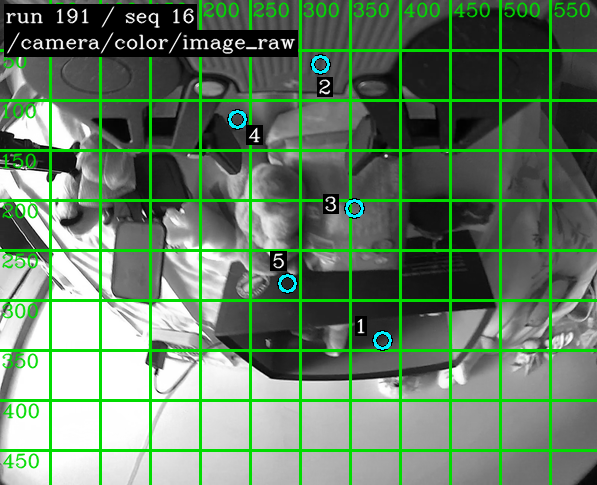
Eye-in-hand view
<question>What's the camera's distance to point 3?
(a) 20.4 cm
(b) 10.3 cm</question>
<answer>a</answer>
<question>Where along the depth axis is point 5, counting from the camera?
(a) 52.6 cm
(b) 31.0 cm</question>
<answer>b</answer>
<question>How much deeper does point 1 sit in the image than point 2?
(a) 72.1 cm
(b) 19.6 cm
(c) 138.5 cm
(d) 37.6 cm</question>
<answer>d</answer>
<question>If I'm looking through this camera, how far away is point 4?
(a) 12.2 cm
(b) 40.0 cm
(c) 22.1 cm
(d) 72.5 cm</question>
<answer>c</answer>
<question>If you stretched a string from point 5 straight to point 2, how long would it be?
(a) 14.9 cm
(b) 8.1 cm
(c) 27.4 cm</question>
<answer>c</answer>
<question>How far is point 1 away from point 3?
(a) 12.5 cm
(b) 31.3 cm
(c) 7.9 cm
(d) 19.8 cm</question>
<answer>b</answer>
